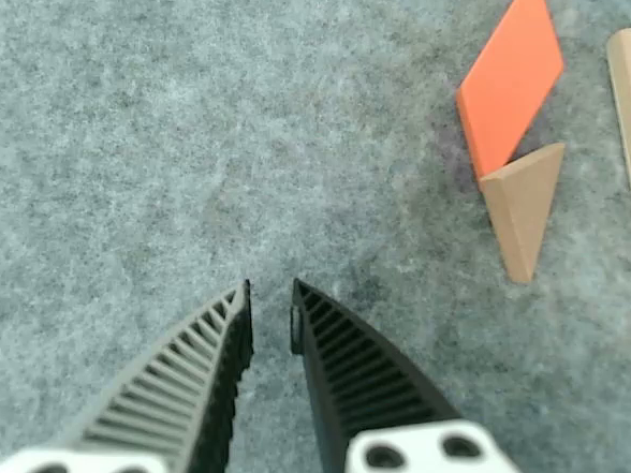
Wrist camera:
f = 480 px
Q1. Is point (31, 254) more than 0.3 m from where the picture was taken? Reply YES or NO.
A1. NO

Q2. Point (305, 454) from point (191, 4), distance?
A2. Just about 0.149 m.

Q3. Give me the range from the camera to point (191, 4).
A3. Maybe 0.164 m.

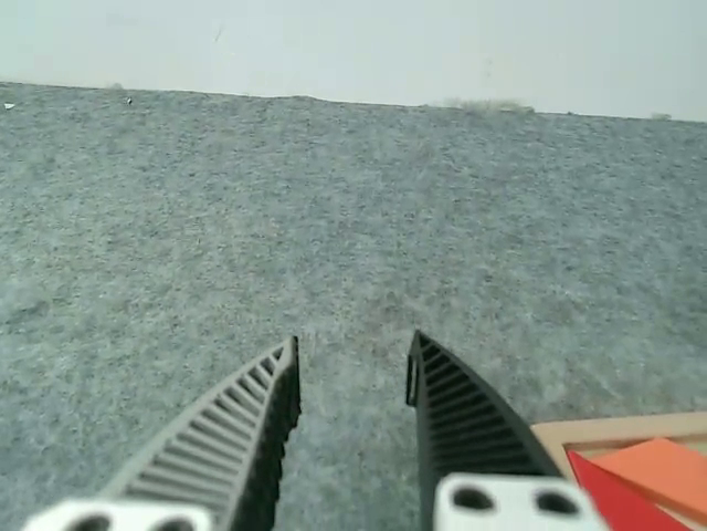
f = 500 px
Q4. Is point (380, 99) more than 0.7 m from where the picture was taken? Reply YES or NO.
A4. NO

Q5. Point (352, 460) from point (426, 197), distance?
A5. Just about 0.167 m.

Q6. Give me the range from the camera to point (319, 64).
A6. Maybe 0.369 m.

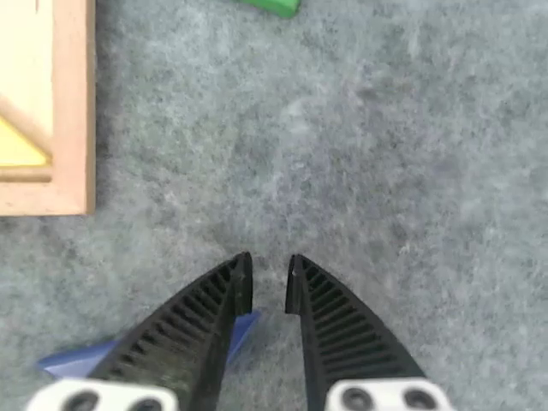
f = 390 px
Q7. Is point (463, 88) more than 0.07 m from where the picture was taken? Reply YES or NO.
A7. YES

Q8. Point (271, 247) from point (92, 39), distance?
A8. Just about 0.089 m.

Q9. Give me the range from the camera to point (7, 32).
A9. Maybe 0.119 m.

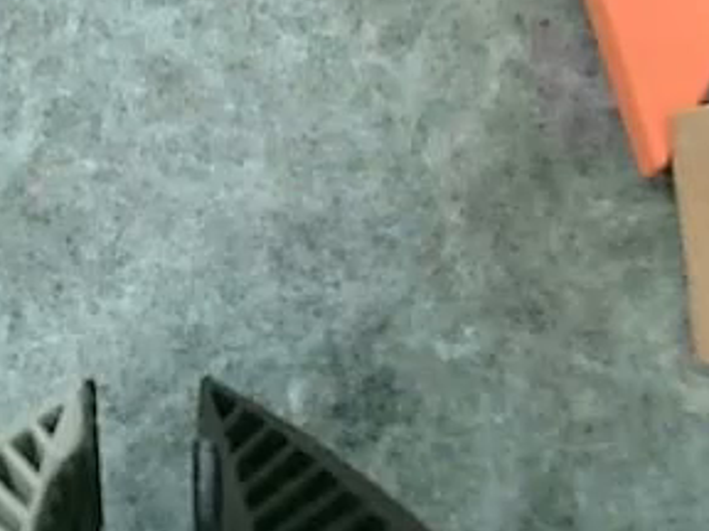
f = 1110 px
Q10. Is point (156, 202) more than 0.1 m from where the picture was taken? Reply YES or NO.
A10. YES

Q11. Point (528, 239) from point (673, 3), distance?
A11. Just about 0.043 m.

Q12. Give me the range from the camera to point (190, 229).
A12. Maybe 0.170 m.

